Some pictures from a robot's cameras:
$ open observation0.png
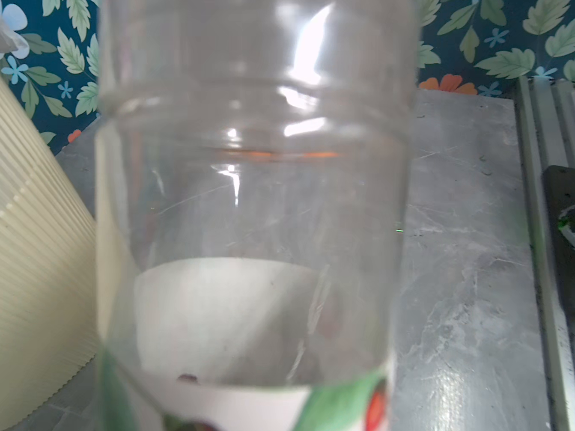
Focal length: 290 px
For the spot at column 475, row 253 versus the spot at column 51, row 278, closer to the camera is the spot at column 51, row 278.
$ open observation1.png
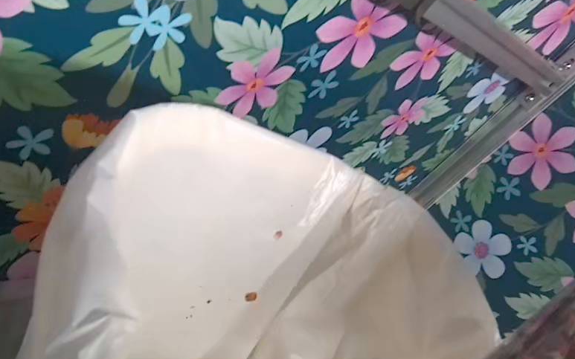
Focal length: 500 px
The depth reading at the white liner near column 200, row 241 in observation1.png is twenty-nine centimetres.
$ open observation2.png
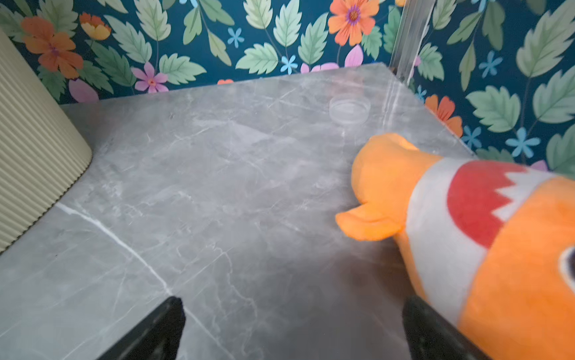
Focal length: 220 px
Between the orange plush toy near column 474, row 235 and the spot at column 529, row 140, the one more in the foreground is the orange plush toy near column 474, row 235.
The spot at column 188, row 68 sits forty centimetres from the camera.
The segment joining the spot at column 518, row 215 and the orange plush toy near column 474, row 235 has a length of two centimetres.
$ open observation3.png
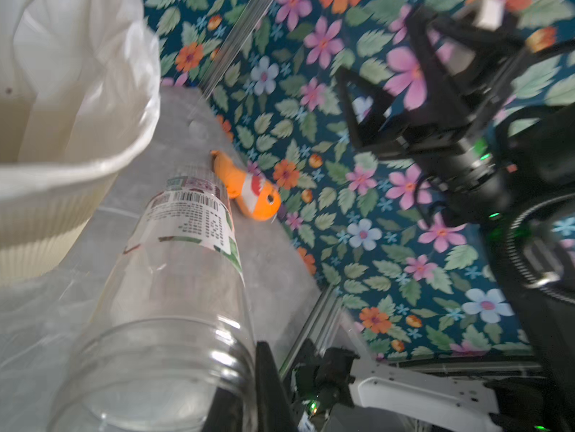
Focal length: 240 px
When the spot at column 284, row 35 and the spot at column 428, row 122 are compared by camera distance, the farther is the spot at column 284, row 35.
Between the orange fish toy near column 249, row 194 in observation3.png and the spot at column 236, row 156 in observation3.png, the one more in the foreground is the orange fish toy near column 249, row 194 in observation3.png.
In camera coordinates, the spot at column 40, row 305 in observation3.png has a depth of twenty-eight centimetres.
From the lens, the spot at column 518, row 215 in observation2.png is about ten centimetres away.
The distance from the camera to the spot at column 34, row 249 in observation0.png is seventeen centimetres.
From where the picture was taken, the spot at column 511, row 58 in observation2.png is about twenty-seven centimetres away.
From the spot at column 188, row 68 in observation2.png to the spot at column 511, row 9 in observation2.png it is forty-six centimetres.
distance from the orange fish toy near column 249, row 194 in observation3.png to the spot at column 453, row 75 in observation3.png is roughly forty-six centimetres
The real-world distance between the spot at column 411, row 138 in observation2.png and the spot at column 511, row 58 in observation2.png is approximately fourteen centimetres.
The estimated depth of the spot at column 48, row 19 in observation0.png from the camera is forty-two centimetres.
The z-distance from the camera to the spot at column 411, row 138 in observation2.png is twenty-nine centimetres.
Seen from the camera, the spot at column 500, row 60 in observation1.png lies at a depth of fifty-six centimetres.
